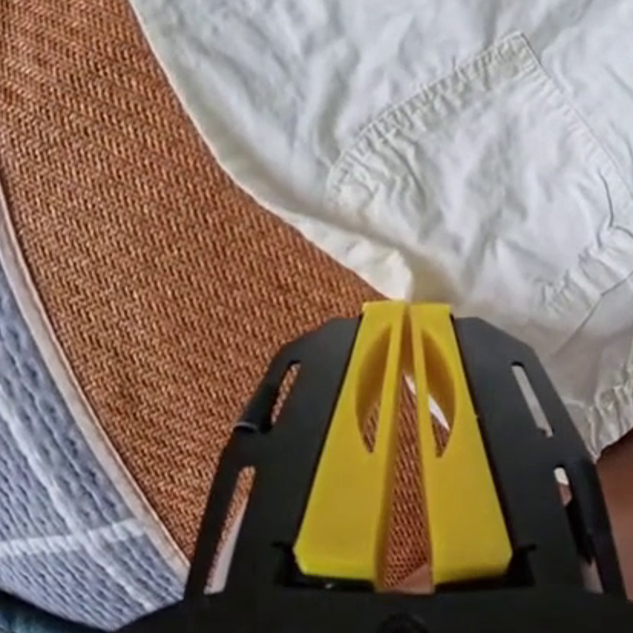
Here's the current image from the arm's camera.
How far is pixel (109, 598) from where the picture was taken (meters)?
I'd say 0.349 m.
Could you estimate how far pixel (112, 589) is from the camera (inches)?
That's 13.6 in.
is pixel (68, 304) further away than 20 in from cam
no
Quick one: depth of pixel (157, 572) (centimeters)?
Around 34.0 cm.
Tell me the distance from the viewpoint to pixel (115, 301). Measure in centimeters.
Estimated at 28.0 cm.
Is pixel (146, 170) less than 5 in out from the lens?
no
